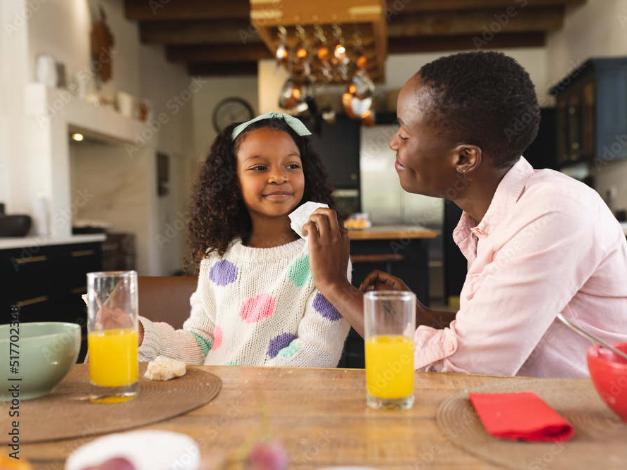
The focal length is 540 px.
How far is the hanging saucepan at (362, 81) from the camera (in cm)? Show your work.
Opposite edges: (363, 68), (363, 98)
True size ≈ 25.5 cm
Size in the image = 98 - 68 = 30 px
Distance = focal length × true size / size in the image = 540 × 25.5 / 30 = 459.0 cm
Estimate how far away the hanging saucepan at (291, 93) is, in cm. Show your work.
Opposite edges: (291, 77), (281, 108)
True size ≈ 27.5 cm
Size in the image = √((291 - 281)² + (108 - 77)²) = 33 px
Distance = focal length × true size / size in the image = 540 × 27.5 / 33 = 450.0 cm
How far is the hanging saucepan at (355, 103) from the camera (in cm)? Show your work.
Opposite edges: (342, 103), (372, 103)
True size ≈ 26.1 cm
Size in the image = 372 - 342 = 30 px
Distance = focal length × true size / size in the image = 540 × 26.1 / 30 = 469.8 cm
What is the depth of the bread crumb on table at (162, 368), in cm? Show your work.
Opposite edges: (145, 372), (186, 372)
True size ≈ 6.5 cm
Size in the image = 186 - 145 = 41 px
Distance = focal length × true size / size in the image = 540 × 6.5 / 41 = 85.6 cm
